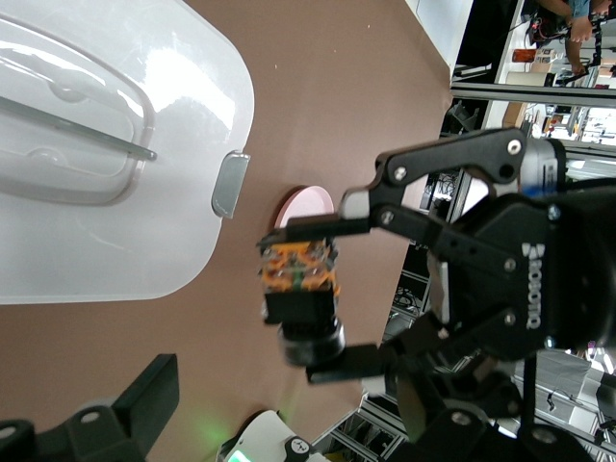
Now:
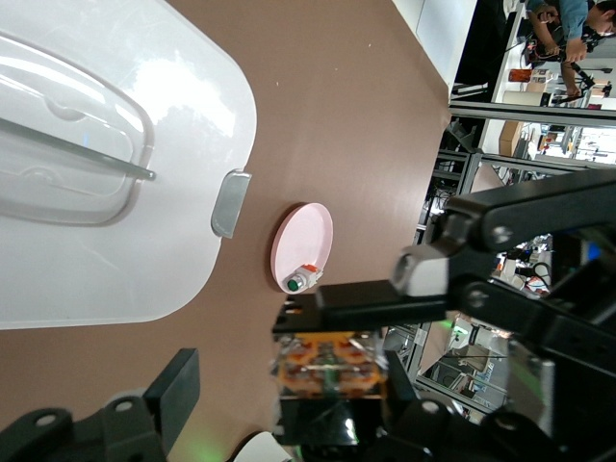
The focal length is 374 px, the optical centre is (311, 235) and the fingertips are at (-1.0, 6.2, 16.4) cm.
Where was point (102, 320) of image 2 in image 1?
[108, 295]
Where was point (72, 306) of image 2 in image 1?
[78, 282]
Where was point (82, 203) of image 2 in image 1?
[86, 183]
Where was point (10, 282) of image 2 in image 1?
[18, 258]
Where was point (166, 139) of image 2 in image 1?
[166, 120]
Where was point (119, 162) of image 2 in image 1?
[121, 141]
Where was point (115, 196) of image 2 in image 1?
[118, 177]
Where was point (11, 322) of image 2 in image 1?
[19, 296]
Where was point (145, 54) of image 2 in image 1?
[143, 36]
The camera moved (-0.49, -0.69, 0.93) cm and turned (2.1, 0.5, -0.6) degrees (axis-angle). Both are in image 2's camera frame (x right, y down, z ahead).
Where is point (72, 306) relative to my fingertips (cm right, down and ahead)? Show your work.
In image 1: (78, 282)
Lens distortion: small
Without the rotation = (78, 282) rotated by (-2.1, -0.5, 0.6) degrees = (72, 294)
Parallax in y = 294 - 306 = -12 px
Pixels from centre = 294 - 235 = 59 px
Depth = (focal length * move down - pixels from centre * move ahead) / parallax = (374 * (-0.69) - 59 * 0.93) / (-12) = (-258.06 - 54.87) / (-12) = -312.93 / (-12) = 26.1 cm
Right of the camera = (x - centre x) * depth / focal length = (72 - 311) * 26.1 / 374 = -16.7 cm
Down from the camera = (y - centre y) * depth / focal length = (306 - 235) * 26.1 / 374 = 5.0 cm
From the fingertips = (right, down, depth) - fingertips = (-16.7, 5.0, 26.1) - (-1.0, 6.2, 16.4) = (-15.7, -1.2, 9.7) cm
Would the fingertips close on that exact spot? no
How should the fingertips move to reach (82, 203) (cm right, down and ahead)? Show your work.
In image 1: (86, 183)
Lens distortion: small
Without the rotation = (86, 183) rotated by (-2.1, -0.5, 0.6) degrees = (83, 194)
Parallax in y = 194 - 203 = -9 px, too small to triangulate
Depth by eye ~ 24.4 cm
Right of the camera ~ -15.1 cm
Down from the camera ~ -2.1 cm
From the fingertips = (right, down, depth) - fingertips = (-15.1, -2.1, 24.4) - (-1.0, 6.2, 16.4) = (-14.1, -8.3, 8.0) cm
Would the fingertips close on that exact spot? no
